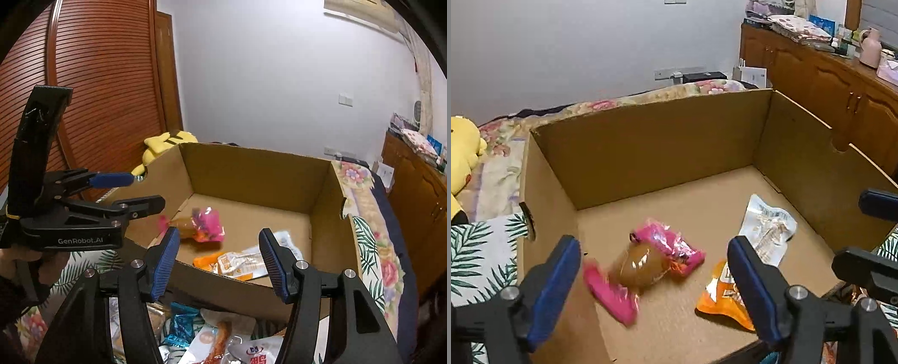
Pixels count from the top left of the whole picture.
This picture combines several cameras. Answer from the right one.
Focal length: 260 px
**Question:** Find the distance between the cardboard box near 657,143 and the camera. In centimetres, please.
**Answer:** approx. 30.2cm

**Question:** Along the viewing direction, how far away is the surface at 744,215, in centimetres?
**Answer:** approx. 30.5cm

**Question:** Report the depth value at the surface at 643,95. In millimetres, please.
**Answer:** approx. 1156mm

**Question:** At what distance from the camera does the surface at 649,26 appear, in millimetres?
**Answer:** approx. 1622mm

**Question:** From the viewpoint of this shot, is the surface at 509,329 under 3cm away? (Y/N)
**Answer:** N

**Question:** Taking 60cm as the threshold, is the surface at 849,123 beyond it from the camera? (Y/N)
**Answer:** Y

